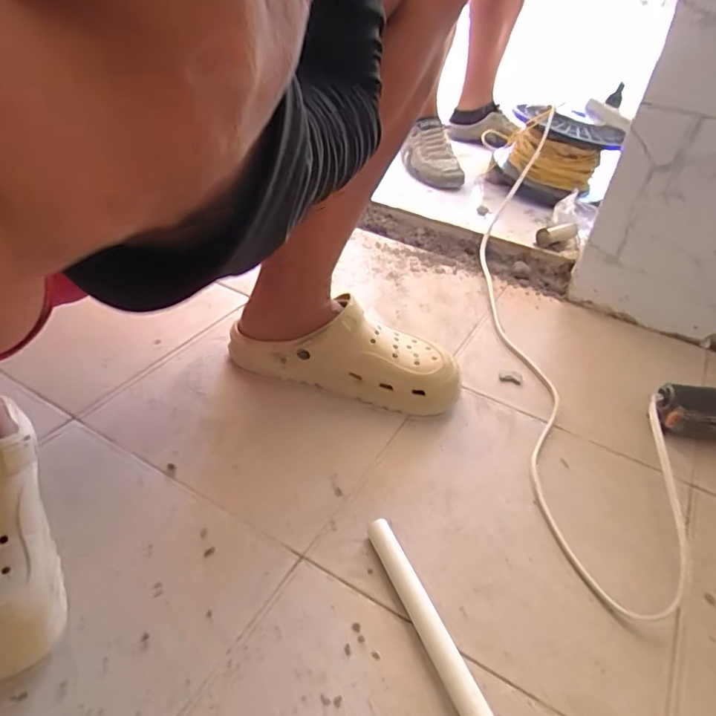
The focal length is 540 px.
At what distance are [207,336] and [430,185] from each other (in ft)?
1.960

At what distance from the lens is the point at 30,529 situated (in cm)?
41.1

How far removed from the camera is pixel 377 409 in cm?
62.6

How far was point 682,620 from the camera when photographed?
0.454 meters

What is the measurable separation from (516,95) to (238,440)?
1092 millimetres

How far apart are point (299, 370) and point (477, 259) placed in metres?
0.435

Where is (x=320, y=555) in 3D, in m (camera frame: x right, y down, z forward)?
(-0.033, 0.174, 0.479)

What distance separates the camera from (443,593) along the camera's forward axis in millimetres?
463

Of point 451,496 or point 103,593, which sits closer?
point 103,593

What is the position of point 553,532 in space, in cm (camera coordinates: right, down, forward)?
(18.5, 16.5, 51.2)

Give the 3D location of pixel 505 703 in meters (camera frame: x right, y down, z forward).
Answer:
(0.108, 0.253, 0.398)

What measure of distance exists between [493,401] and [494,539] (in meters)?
0.196

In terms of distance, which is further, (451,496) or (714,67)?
(714,67)

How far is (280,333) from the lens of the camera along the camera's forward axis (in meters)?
0.627

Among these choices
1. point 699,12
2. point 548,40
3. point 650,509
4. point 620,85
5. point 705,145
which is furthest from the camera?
point 548,40

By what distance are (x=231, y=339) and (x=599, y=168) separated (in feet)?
2.559

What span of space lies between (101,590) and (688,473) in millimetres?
582

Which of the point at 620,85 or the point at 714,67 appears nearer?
the point at 714,67

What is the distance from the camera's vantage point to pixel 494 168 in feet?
3.598

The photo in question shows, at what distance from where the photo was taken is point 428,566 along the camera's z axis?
482mm

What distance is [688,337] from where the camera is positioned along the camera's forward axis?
0.766 metres

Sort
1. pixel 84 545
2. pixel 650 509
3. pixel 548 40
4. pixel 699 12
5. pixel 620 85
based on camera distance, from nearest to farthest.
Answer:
pixel 84 545
pixel 650 509
pixel 699 12
pixel 620 85
pixel 548 40

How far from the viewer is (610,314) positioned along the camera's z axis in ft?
2.676
